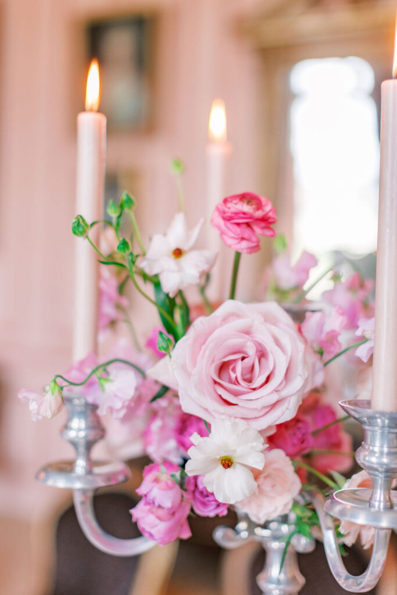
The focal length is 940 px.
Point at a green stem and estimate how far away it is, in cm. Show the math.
Pixel: (99, 368)
Edges: (53, 379), (138, 366)
Apparent size = sqrt((138 - 53)^2 + (379 - 366)^2) = 86 px
Real size ≈ 6.8 cm
Depth = focal length * real size / apparent size = 940 * 6.8 / 86 = 74.3 cm
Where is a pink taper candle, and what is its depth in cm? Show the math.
Pixel: (89, 212)
Edges: (82, 357), (94, 60)
Apparent size = sqrt((94 - 82)^2 + (357 - 60)^2) = 297 px
Real size ≈ 25.0 cm
Depth = focal length * real size / apparent size = 940 * 25.0 / 297 = 79.1 cm
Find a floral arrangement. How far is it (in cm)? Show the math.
Pixel: (221, 373)
Edges: (128, 194), (289, 537)
Apparent size = sqrt((289 - 128)^2 + (537 - 194)^2) = 379 px
Real size ≈ 29.5 cm
Depth = focal length * real size / apparent size = 940 * 29.5 / 379 = 73.2 cm
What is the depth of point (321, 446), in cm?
87.4
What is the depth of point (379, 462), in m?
0.62
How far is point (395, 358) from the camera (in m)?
0.63
